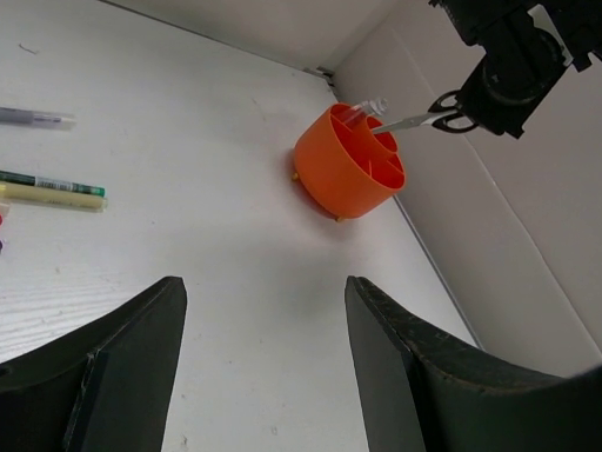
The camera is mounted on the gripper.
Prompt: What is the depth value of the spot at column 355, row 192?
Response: ~60.1 cm.

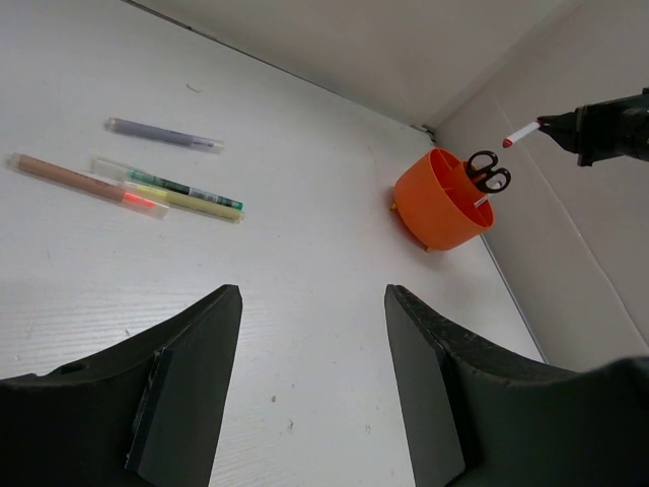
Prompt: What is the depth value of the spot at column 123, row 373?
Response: ~6.9 cm.

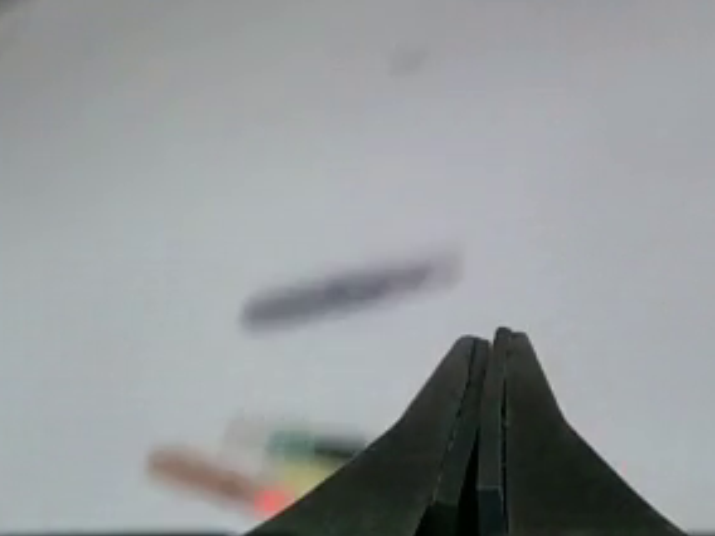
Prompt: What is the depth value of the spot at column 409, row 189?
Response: ~42.4 cm.

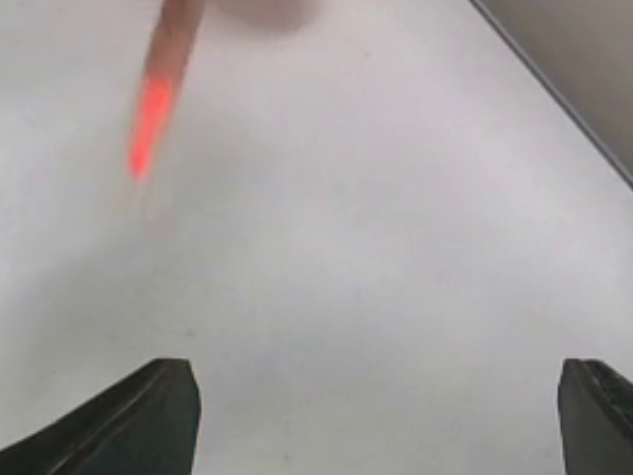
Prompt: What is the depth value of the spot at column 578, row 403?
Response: ~12.8 cm.

